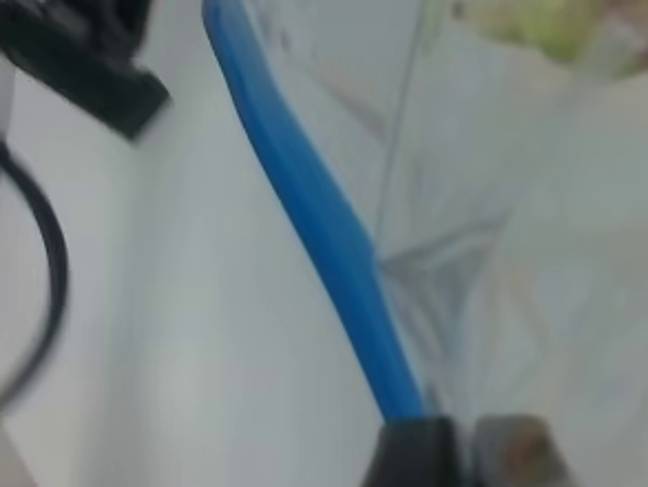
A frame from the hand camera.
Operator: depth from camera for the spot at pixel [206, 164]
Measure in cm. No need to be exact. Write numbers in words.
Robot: Sixty-two centimetres
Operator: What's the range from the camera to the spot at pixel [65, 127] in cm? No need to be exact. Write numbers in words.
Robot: Seventy-nine centimetres
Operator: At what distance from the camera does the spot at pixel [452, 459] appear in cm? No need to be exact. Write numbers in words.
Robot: Eleven centimetres
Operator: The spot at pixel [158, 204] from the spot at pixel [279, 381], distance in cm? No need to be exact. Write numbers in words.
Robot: Fifteen centimetres
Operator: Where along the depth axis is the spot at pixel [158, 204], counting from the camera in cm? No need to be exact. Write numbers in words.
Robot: Sixty-seven centimetres
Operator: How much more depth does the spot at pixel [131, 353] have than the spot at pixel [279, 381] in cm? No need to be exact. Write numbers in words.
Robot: Fourteen centimetres
